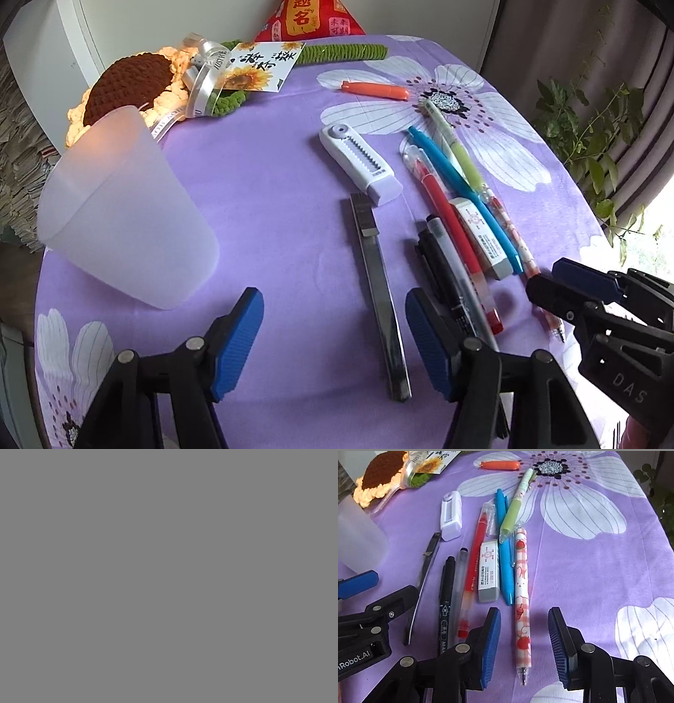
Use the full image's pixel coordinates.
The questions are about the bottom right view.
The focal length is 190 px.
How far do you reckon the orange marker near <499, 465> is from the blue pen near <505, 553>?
15.9 cm
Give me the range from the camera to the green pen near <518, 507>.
18.3 cm
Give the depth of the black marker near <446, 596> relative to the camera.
15.0 cm
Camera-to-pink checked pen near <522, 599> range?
13.7 cm
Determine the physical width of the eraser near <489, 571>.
1.8 cm
